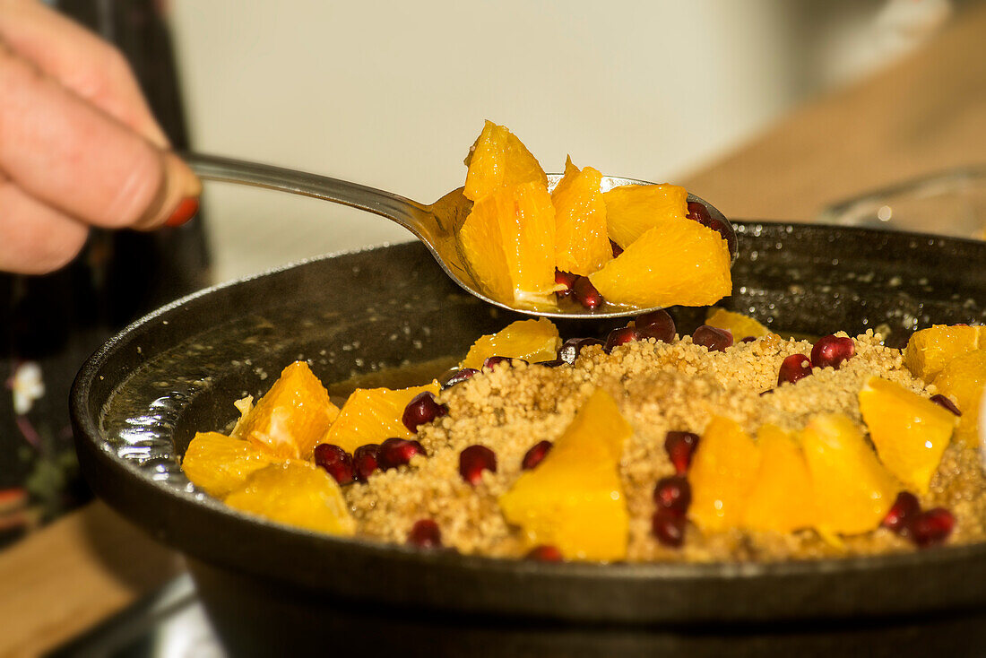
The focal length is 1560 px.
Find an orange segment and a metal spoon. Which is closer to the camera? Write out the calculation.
Orange segment: at (577, 489), depth: about 30.4 cm
Metal spoon: at (408, 216), depth: about 40.3 cm
Compare the depths: 30.4 < 40.3
Answer: orange segment
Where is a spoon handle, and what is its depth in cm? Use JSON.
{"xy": [306, 186], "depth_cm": 38.7}
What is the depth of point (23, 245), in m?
0.384
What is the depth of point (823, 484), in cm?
31.4
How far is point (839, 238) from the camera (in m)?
0.434
